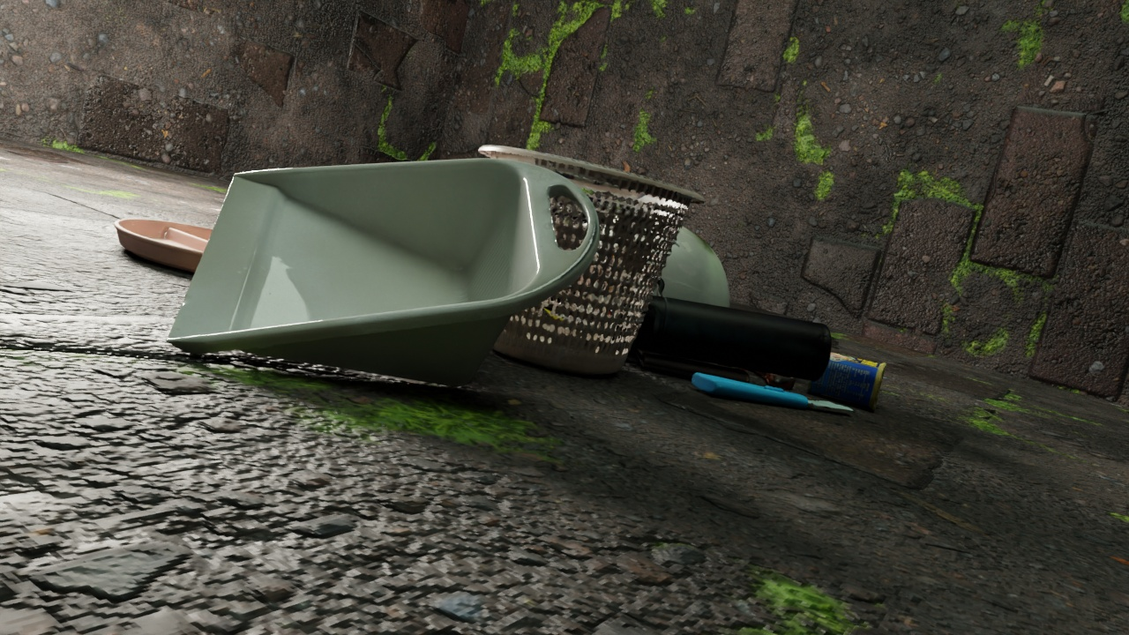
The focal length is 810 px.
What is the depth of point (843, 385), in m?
1.010
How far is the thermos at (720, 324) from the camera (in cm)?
92.0
